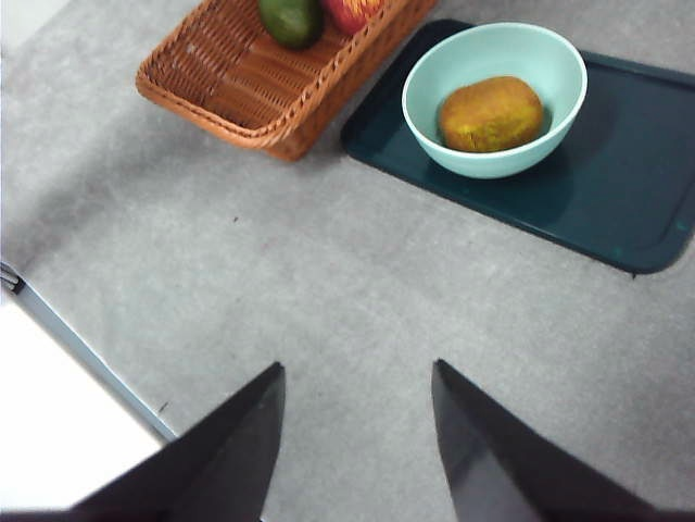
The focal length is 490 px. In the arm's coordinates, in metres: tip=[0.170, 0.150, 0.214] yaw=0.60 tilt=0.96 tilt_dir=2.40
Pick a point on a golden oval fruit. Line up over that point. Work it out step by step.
Golden oval fruit: at (491, 114)
Going straight down, the gripper lands at: (460, 481)
Error right in the image: about 0.052 m
Error up in the image: about 0.221 m
Image right, in the arm's axes = (cos(yaw), sin(yaw)) = (cos(0.60), sin(0.60)) = (0.825, 0.565)
Image up, in the arm's axes = (-sin(yaw), cos(yaw)) = (-0.565, 0.825)
Move = error right * image right + error up * image up = 0.052 * (0.825, 0.565) + 0.221 * (-0.565, 0.825) = (-0.082, 0.212) m
Goal = tip + move = (0.170, 0.150) + (-0.082, 0.212) = (0.088, 0.362) m
Distance to move = sqrt((-0.082)^2 + 0.212^2) = 0.227 m
Already lined up (within 0.02 m)? 0.227 >= 0.02, so no
